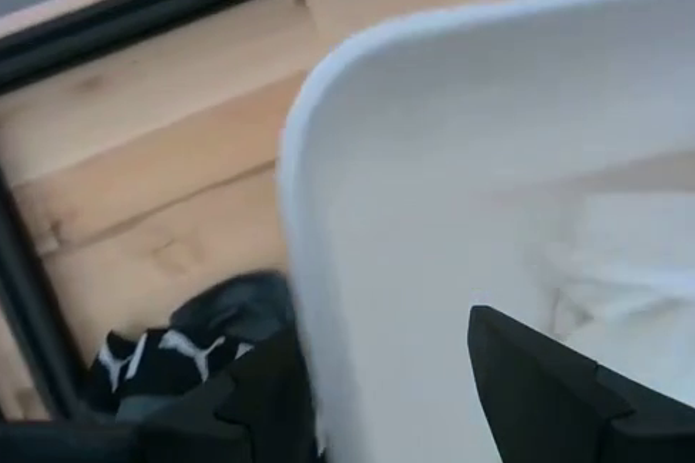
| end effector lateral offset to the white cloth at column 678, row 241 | right by 17.9cm |
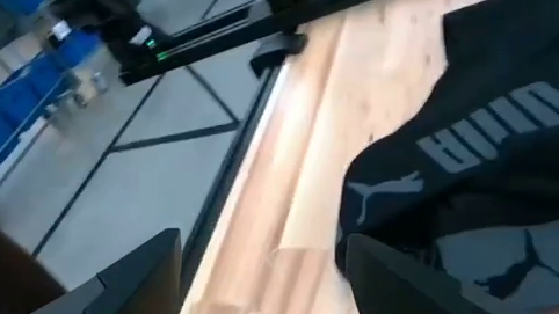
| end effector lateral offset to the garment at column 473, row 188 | right by 8.5cm |
